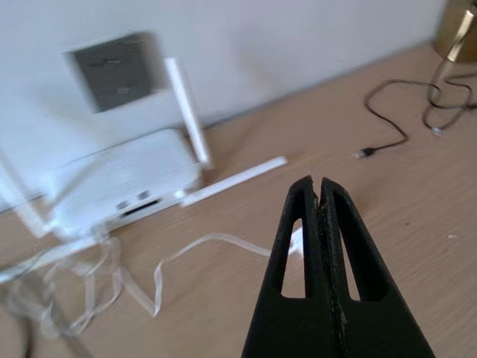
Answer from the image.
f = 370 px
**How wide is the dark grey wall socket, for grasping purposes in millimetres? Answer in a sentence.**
To fit around the dark grey wall socket, the fingers should spread 78 millimeters.

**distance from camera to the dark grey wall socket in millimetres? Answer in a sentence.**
The photo places the dark grey wall socket at a depth of 456 millimeters.

